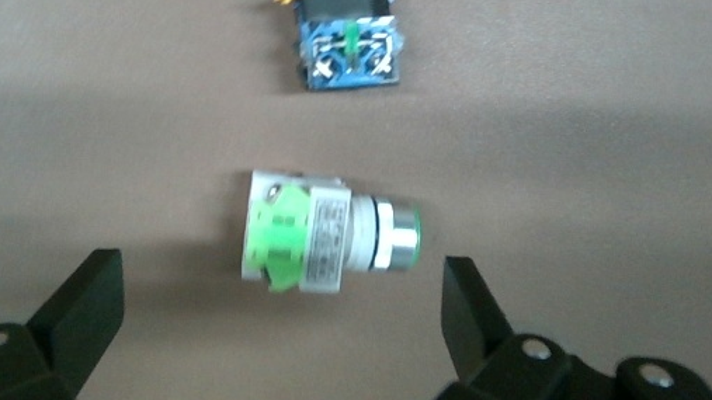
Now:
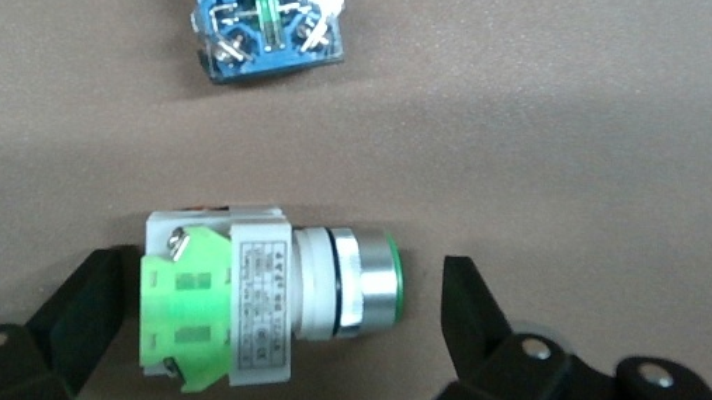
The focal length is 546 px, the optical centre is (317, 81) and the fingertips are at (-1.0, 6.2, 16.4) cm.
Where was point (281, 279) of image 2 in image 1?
[340, 226]
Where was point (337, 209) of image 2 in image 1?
[378, 184]
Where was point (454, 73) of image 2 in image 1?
[474, 96]
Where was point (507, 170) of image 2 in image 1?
[505, 171]
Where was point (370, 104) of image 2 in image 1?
[410, 112]
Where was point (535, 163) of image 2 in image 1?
[527, 168]
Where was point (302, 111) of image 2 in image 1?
[361, 112]
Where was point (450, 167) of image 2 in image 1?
[462, 164]
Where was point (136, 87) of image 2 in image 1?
[247, 82]
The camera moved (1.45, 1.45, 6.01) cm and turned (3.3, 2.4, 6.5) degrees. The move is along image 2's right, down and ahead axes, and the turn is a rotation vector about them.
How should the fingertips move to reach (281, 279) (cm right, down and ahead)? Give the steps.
In image 1: (340, 226)
Lens distortion: small
With the camera's turn undone = (340, 226) rotated by (-3.3, -2.4, -6.5) degrees = (336, 258)
Parallax in x = 336 - 281 = 55 px
Pixels from centre = 336 - 317 = 19 px
Depth = (focal length * move right - pixels from centre * move ahead) / parallax = (546 * 1.45 - 19 * 6.01) / 55 = (791.7 - 114.19) / 55 = 677.51 / 55 = 12.3 cm
Right of the camera = (x - centre x) * depth / focal length = (281 - 317) * 12.3 / 546 = -0.8 cm
Down from the camera = (y - centre y) * depth / focal length = (279 - 81) * 12.3 / 546 = 4.5 cm
From the fingertips = (right, down, depth) - fingertips = (-0.8, 4.5, 12.3) - (-1.0, 6.2, 16.4) = (0.2, -1.7, -4.1) cm
Between the fingers? no
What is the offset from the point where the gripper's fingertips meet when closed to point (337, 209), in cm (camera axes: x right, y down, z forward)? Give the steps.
In image 1: (378, 184)
Lens distortion: small
With the camera's turn undone = (378, 184) rotated by (-3.3, -2.4, -6.5) degrees = (369, 210)
Parallax in x = 369 - 337 = 32 px
Pixels from centre = 369 - 317 = 52 px
Depth = (focal length * move right - pixels from centre * move ahead) / parallax = (546 * 1.45 - 52 * 6.01) / 32 = (791.7 - 312.52) / 32 = 479.18 / 32 = 15.0 cm
Right of the camera = (x - centre x) * depth / focal length = (337 - 317) * 15.0 / 546 = 0.5 cm
Down from the camera = (y - centre y) * depth / focal length = (209 - 81) * 15.0 / 546 = 3.5 cm
From the fingertips = (right, down, depth) - fingertips = (0.5, 3.5, 15.0) - (-1.0, 6.2, 16.4) = (1.5, -2.7, -1.4) cm
Between the fingers? no
